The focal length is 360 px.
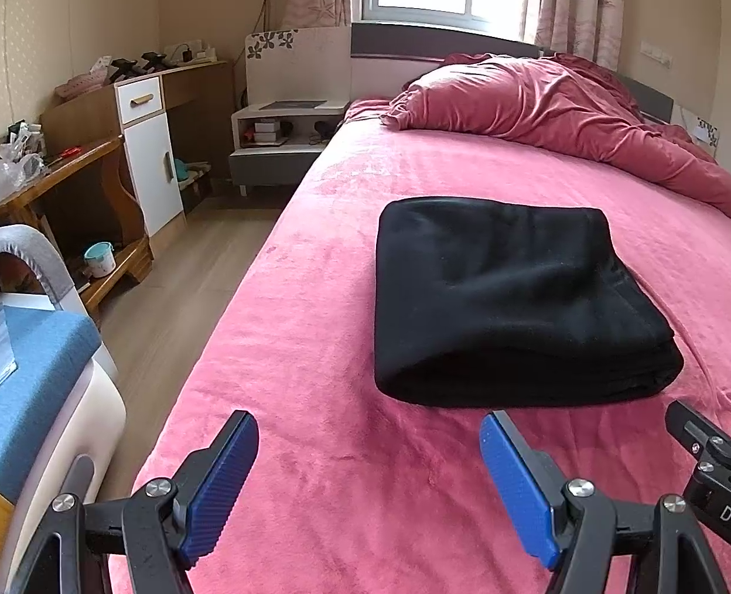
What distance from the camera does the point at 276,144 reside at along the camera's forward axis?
1.576 meters

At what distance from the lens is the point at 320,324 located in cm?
34.1

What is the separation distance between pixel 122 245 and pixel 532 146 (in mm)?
1444

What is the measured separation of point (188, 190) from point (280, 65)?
78.0cm

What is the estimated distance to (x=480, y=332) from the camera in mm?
226

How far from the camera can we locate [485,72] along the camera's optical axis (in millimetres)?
973

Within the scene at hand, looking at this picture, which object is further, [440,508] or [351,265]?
[351,265]

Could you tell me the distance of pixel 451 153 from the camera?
2.629 feet

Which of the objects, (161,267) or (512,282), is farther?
(161,267)

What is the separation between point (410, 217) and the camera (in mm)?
355

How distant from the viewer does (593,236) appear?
319 millimetres

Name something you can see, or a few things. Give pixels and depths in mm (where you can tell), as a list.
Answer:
- rumpled red duvet [570,116]: 912 mm
- blue-cushioned chair [12,373]
- wooden desk [61,181]
- pink bed cover [352,491]: 212 mm
- nightstand [283,140]: 1608 mm
- wooden floor strip [188,280]: 1164 mm

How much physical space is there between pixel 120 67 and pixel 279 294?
1.755 m

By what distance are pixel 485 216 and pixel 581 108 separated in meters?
0.995

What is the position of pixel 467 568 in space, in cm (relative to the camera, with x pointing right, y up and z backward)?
(6.3, -16.6, -16.8)

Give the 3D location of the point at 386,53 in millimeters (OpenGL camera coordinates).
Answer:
(95, 1163, -1427)

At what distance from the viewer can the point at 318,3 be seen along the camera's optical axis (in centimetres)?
130.7

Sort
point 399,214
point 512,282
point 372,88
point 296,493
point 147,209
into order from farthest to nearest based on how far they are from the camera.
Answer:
point 372,88, point 147,209, point 399,214, point 512,282, point 296,493
